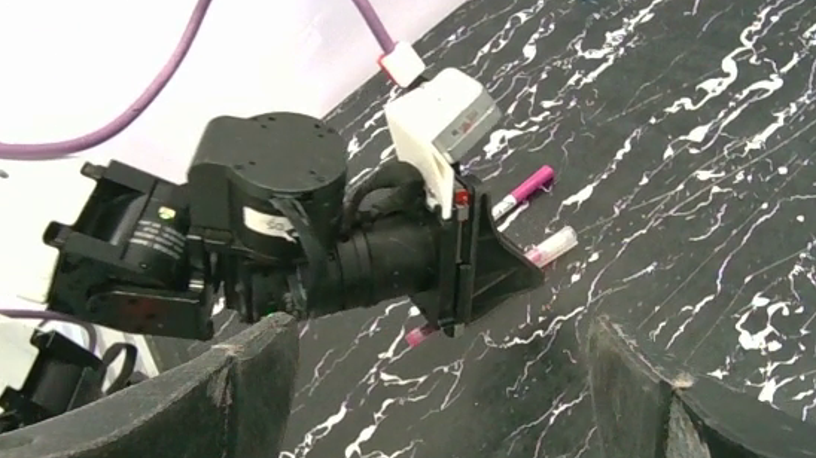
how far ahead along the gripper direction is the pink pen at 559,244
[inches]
roughly 9.7 in
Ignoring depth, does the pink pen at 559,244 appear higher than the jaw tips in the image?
yes
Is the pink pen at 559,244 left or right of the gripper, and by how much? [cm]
right 7.7 cm
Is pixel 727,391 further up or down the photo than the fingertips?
down
